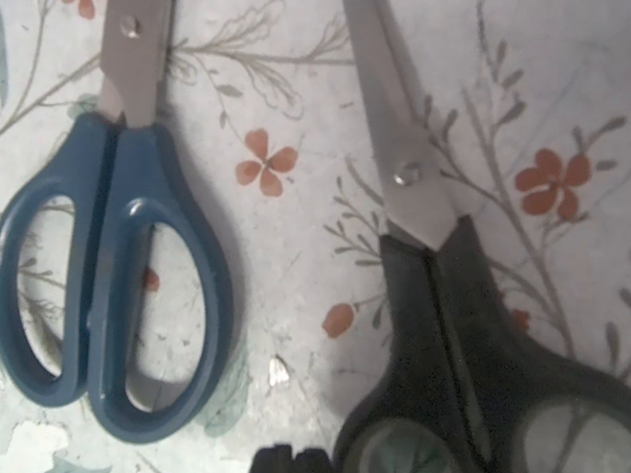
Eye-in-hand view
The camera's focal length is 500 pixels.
Query: Which is the closer of the two, the spot at (498, 268) or the spot at (22, 305)? Tell me briefly.
Result: It looks like the spot at (498, 268) is nearer.
Query: How far does the spot at (290, 425) lie from the point of view of this shot? No need to be exact. Tell me briefly.
Result: Around 12 cm.
Query: the depth at the spot at (167, 27)? No need to be exact. Tell me briefly.
Result: That's 11 cm.
Query: Where along the depth axis is the spot at (269, 315), counting from the camera? No need to be exact. Tell me briefly.
Result: Approximately 12 cm.
Query: Estimate depth: the spot at (160, 427). No need to be exact. Tell me briefly.
Result: It's 12 cm away.
Query: depth of the spot at (14, 230)
No need to be exact. Tell me briefly.
Result: The spot at (14, 230) sits about 13 cm away.
